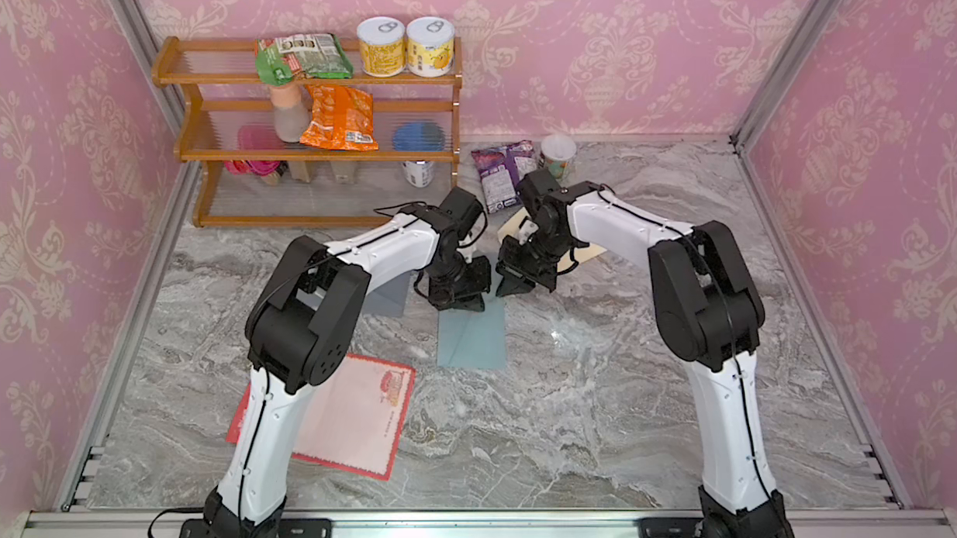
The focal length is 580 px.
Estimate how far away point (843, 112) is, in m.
0.971
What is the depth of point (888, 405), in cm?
87.8
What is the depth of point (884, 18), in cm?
88.5
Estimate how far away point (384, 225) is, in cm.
70.9
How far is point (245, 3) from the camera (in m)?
1.013
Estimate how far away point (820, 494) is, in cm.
79.6
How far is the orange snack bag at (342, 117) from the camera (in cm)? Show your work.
Edges: (309, 117), (375, 117)
Physical size ~ 11.7 cm
Size in pixels = 375 - 309 = 66 px
Distance = focal length * physical size / size in pixels = 580 * 11.7 / 66 = 102.8 cm
